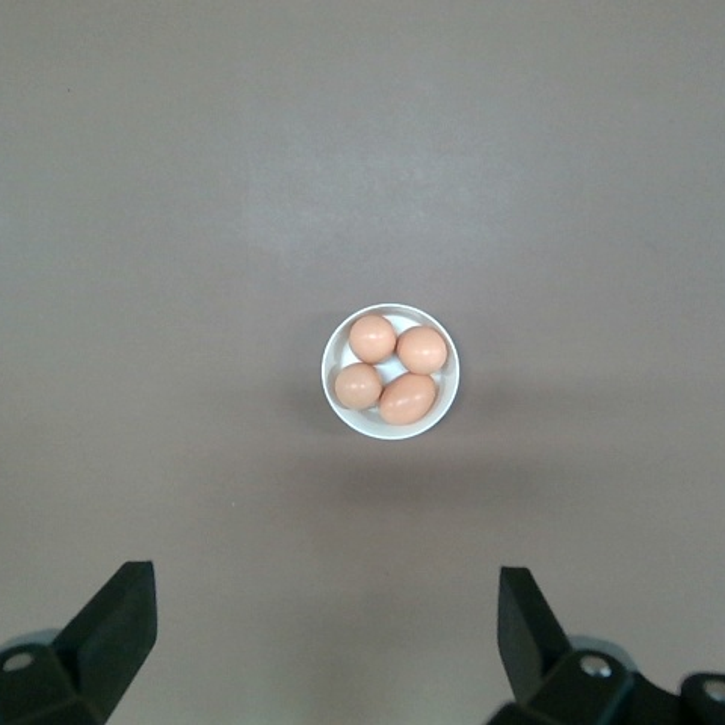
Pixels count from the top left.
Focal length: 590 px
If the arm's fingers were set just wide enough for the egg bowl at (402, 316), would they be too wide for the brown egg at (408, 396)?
yes

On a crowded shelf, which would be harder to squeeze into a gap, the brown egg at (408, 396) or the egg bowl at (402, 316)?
the egg bowl

